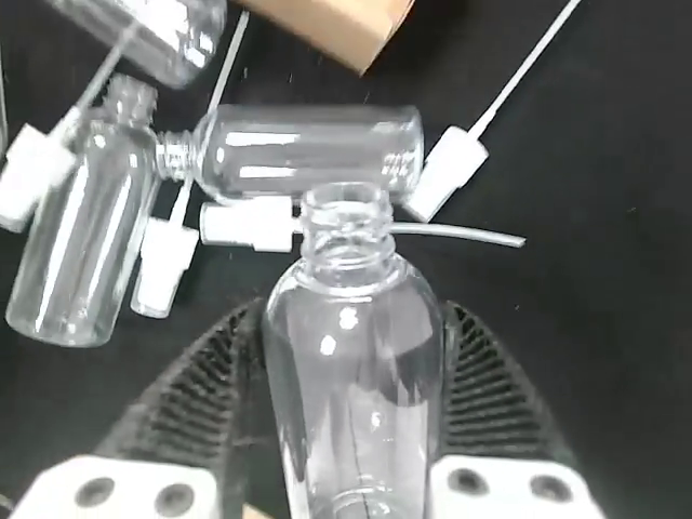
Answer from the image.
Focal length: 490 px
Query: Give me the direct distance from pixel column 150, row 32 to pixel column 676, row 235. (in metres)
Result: 0.275 m
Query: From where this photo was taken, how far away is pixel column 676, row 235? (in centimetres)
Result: 26.1 cm
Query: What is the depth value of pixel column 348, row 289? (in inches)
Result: 4.5 in
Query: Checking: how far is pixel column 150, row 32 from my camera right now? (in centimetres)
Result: 20.4 cm
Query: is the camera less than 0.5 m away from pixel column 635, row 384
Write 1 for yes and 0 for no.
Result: 1
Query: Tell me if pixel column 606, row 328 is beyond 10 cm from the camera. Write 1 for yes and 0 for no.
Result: 1
